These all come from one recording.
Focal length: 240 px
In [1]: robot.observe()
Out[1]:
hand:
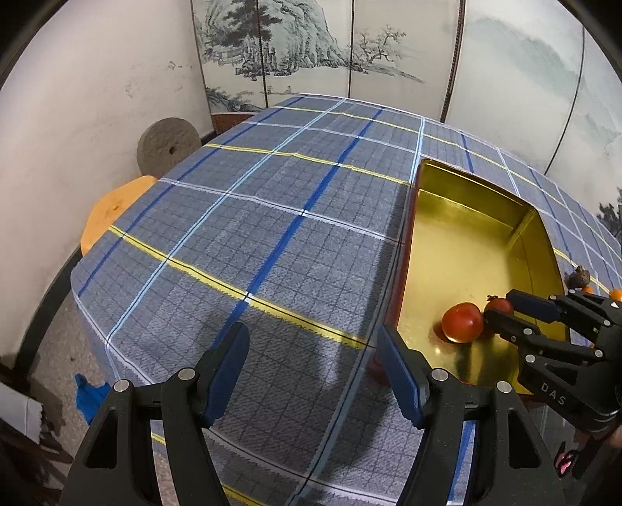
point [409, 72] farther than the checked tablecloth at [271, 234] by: 41.6 cm
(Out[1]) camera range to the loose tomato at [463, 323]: 14.5 cm
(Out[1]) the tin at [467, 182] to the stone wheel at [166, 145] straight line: 154.0 cm
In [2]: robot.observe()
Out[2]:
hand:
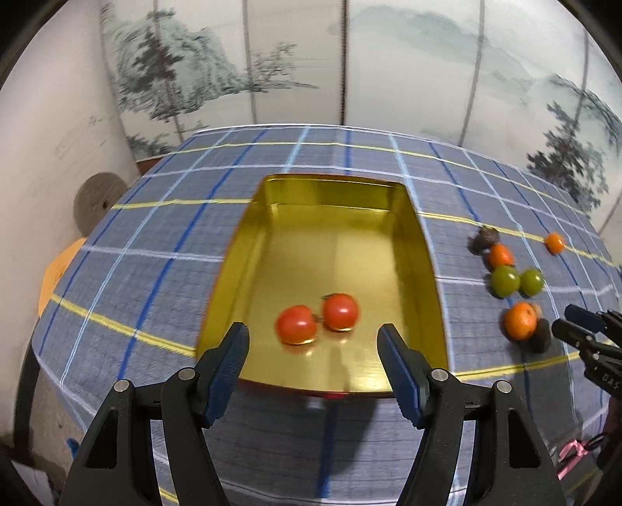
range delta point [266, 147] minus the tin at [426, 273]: 25.4 cm
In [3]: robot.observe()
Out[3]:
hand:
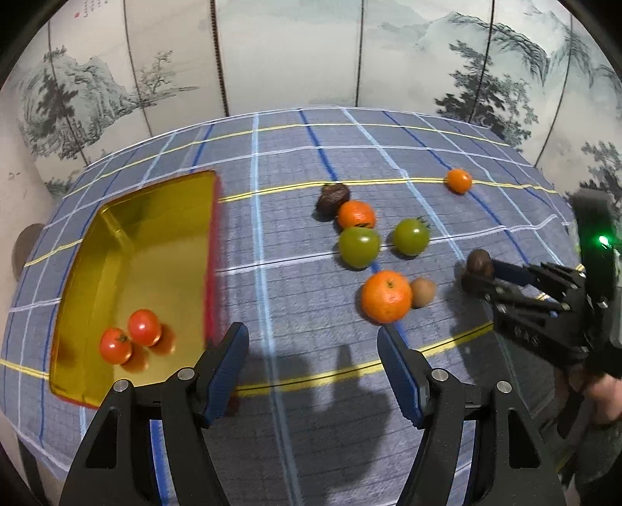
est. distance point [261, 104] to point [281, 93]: 8.6 cm
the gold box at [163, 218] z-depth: 25.7 cm
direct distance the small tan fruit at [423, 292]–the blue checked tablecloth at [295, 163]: 24.8 cm
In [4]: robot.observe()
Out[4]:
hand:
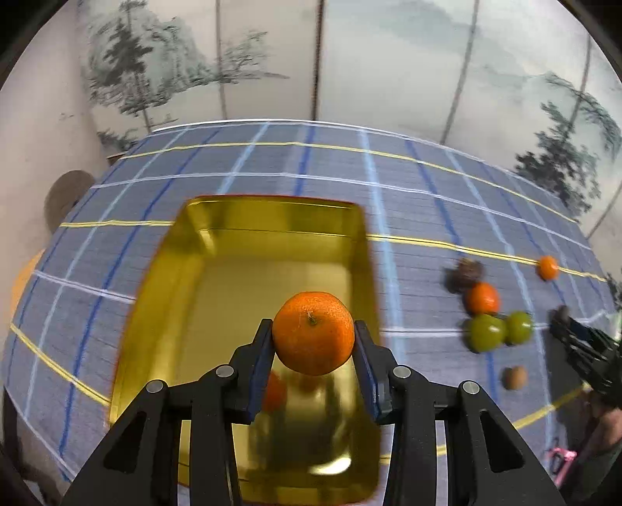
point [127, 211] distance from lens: 27.3 cm
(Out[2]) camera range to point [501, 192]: 36.3 cm
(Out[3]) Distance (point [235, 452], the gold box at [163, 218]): 26.8 cm
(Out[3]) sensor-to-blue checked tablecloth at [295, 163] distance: 32.2 cm
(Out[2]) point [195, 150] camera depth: 47.8 cm
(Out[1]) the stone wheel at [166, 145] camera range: 113.9 cm
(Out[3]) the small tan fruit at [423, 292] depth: 17.8 cm
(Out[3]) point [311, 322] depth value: 18.4 cm
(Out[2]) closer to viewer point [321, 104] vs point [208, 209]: Point [208, 209]
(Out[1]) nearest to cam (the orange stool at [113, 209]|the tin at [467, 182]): The tin
